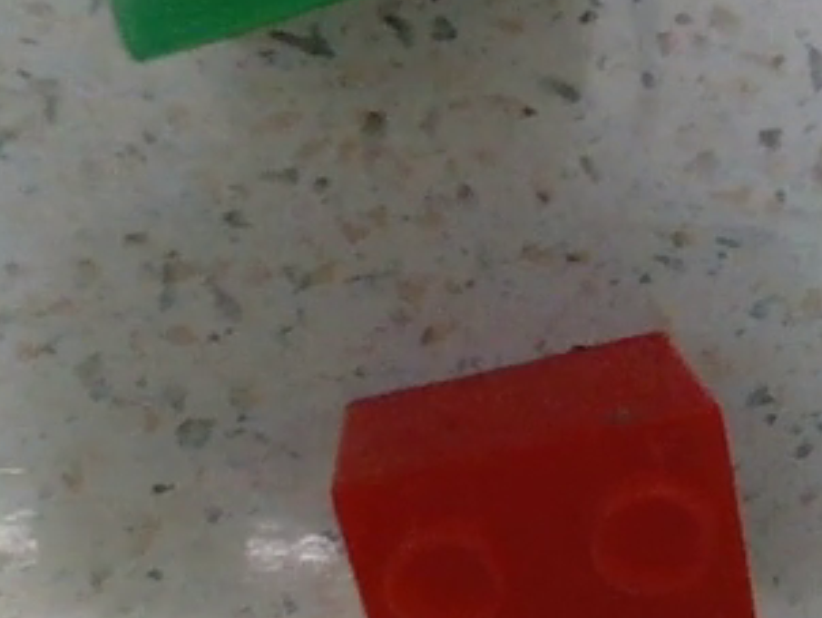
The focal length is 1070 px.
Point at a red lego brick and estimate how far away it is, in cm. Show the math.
Position in the image: (545, 556)
Edge pixels: (367, 616), (741, 530)
Size in pixels = sqrt((741 - 367)^2 + (616 - 530)^2) = 384 px
Real size ≈ 3.1 cm
Distance = focal length * real size / size in pixels = 1070 * 3.1 / 384 = 8.6 cm
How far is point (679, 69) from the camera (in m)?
0.092
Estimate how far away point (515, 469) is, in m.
0.083
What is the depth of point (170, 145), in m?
0.094
